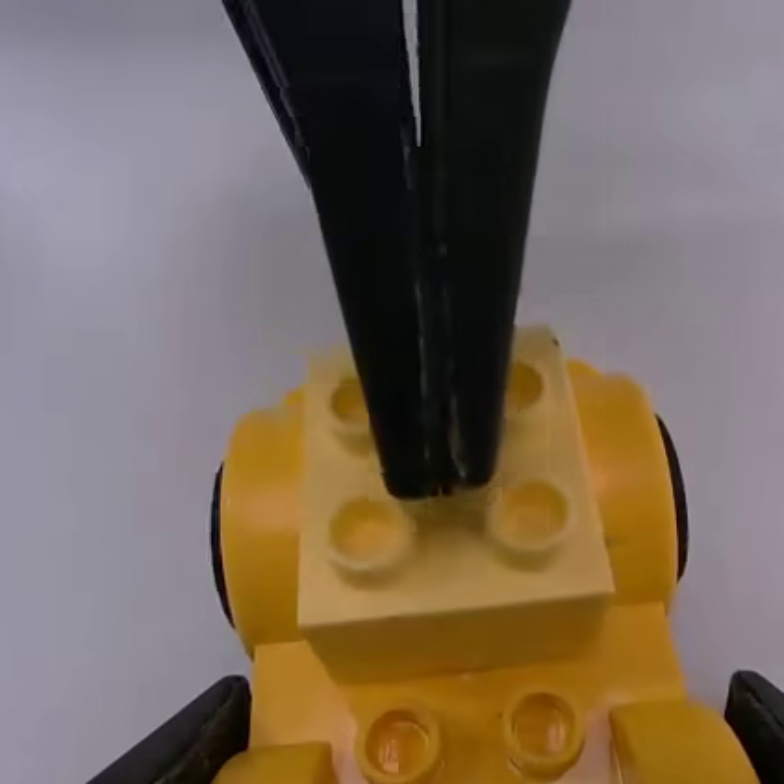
On the horizontal axis of the image, the studded yellow car at [314, 684] is positioned relative to the gripper on the left.
Gripper direction (vertical, image) to get away from the pale yellow block at [451, 568]: down.
In this photo, the way the pale yellow block at [451, 568] must go, left or right, to reach the studded yellow car at [314, 684] is left.
